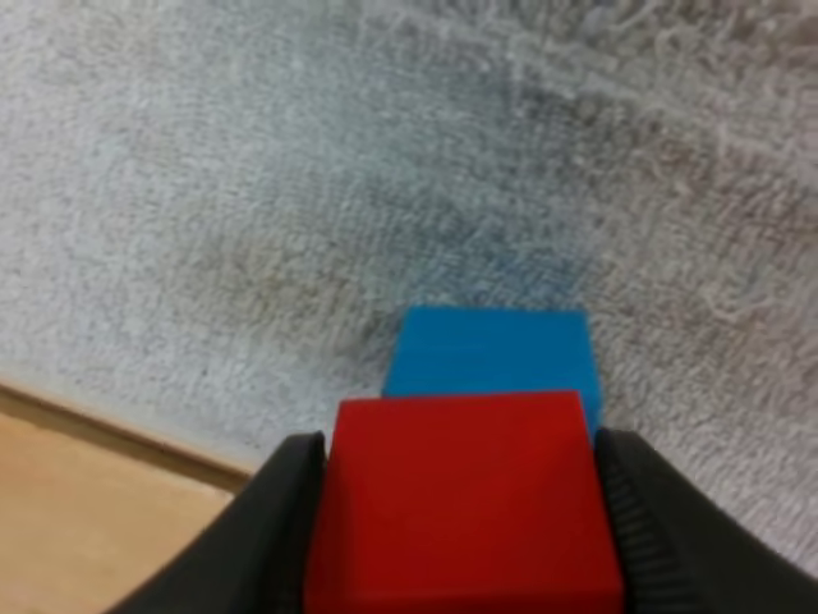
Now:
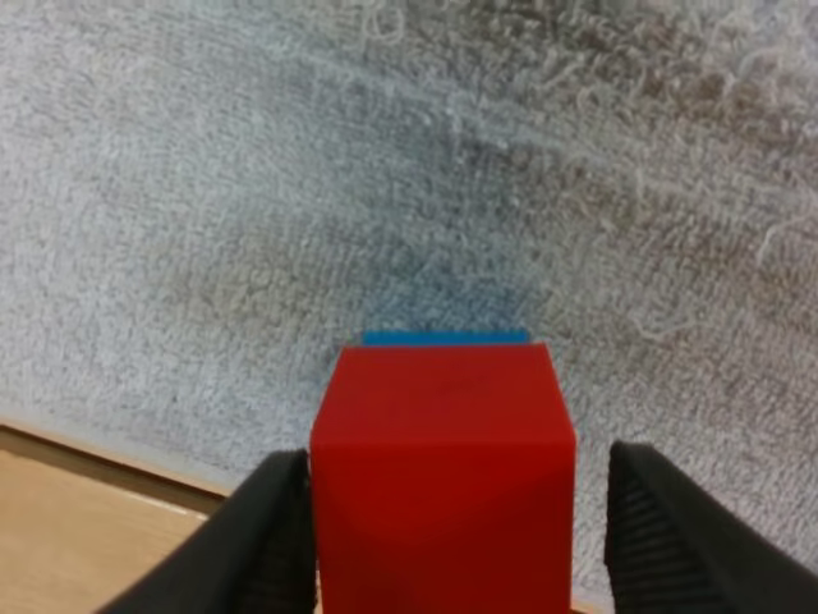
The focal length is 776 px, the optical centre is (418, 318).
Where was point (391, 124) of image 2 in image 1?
[444, 71]
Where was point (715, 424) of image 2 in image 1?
[788, 414]
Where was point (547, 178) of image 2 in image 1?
[617, 134]
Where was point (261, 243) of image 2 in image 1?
[298, 205]
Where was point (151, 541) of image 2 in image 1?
[178, 522]
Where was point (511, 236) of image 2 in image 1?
[573, 199]
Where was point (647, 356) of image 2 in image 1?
[718, 337]
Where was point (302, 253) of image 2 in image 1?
[342, 217]
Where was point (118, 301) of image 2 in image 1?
[147, 265]
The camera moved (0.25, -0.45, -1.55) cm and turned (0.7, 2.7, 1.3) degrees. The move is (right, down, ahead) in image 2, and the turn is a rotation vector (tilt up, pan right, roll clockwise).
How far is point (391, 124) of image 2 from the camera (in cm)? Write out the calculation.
Same point in image 1: (444, 71)
Lens distortion: small
Without the rotation = (444, 71) rotated by (-0.7, -2.7, -1.3) degrees = (402, 81)
Parallax in y = 81 - 124 = -43 px
Pixels from centre = 81 - 318 = -237 px
Depth = (focal length × move down - pixels from centre × move ahead) / parallax = (776 × (-0.45) - (-237) × (-1.55)) / (-43) = (-349.2 - 367.35) / (-43) = -716.55 / (-43) = 16.7 cm
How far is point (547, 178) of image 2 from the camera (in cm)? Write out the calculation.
Same point in image 1: (617, 134)
Lens distortion: small
Without the rotation = (617, 134) rotated by (-0.7, -2.7, -1.3) degrees = (574, 142)
Parallax in y = 142 - 178 = -36 px
Pixels from centre = 142 - 318 = -176 px
Depth = (focal length × move down - pixels from centre × move ahead) / parallax = (776 × (-0.45) - (-176) × (-1.55)) / (-36) = (-349.2 - 272.8) / (-36) = -622 / (-36) = 17.3 cm
